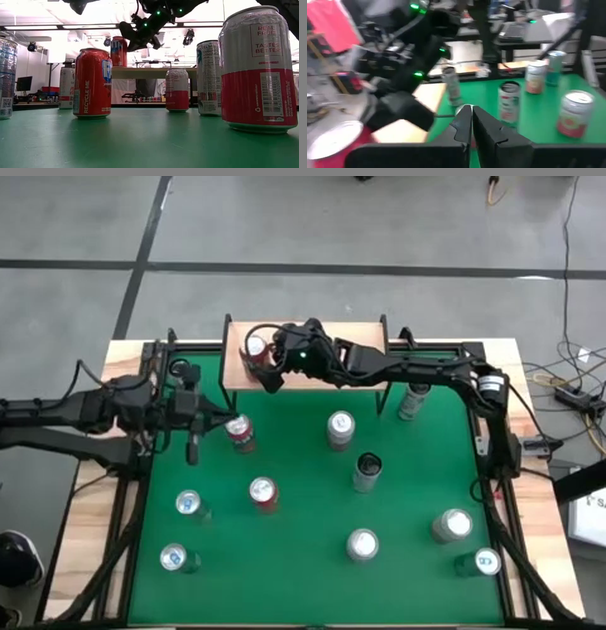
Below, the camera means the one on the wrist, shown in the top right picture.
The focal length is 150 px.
Compute the distance along the gripper's forward axis from the finger tips to the red can at pixel (335, 144). Measure in centimetres. Leave out the unit.
4.4

Gripper-to-red can at pixel (335, 144) alignment offset, please. Measure in centimetres. Leave out the unit. Use signs: + is right and up.
-15.4, -7.0

